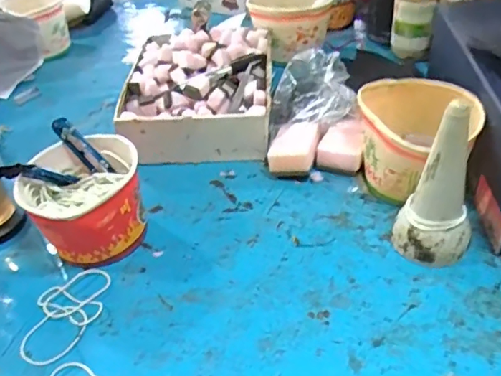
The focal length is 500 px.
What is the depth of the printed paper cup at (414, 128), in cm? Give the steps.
Edges: (360, 117), (486, 117)
Physical span ≈ 12.9 cm
Apparent span = 486 - 360 = 126 px
Distance from the camera = focal length · physical span / apparent span = 500 · 12.9 / 126 = 51.2 cm
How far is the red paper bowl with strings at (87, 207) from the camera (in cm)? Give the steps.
Edges: (14, 198), (141, 198)
Physical span ≈ 12.7 cm
Apparent span = 141 - 14 = 127 px
Distance from the camera = focal length · physical span / apparent span = 500 · 12.7 / 127 = 50.0 cm
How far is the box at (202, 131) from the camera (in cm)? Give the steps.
Edges: (114, 110), (271, 109)
Physical span ≈ 21.0 cm
Apparent span = √((271 - 114)² + (110 - 109)²) = 157 px
Distance from the camera = focal length · physical span / apparent span = 500 · 21.0 / 157 = 66.9 cm
